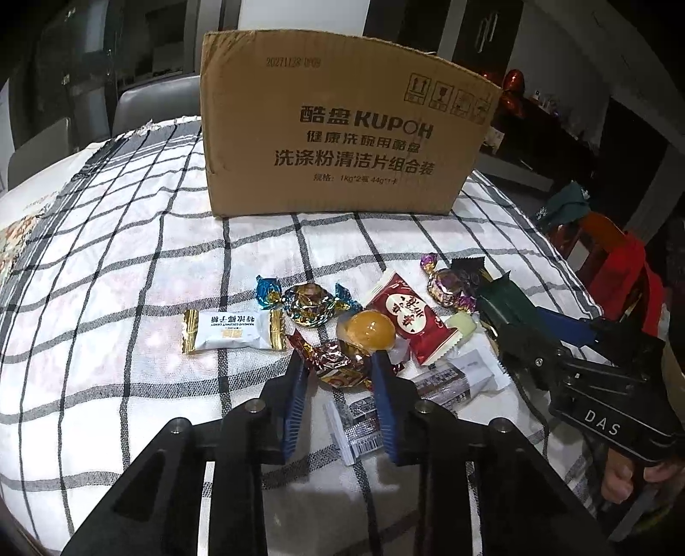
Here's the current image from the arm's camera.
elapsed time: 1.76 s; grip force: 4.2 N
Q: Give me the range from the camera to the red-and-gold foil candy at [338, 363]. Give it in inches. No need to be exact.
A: Approx. 5 in.
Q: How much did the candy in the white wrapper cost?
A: Can't tell from the photo
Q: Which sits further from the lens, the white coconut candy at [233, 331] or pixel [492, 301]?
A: Pixel [492, 301].
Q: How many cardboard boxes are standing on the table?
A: One box
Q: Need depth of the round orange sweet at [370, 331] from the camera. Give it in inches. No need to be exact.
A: Approx. 5 in.
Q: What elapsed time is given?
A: 1.76 s
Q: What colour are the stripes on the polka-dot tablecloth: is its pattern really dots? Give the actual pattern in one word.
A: Checked
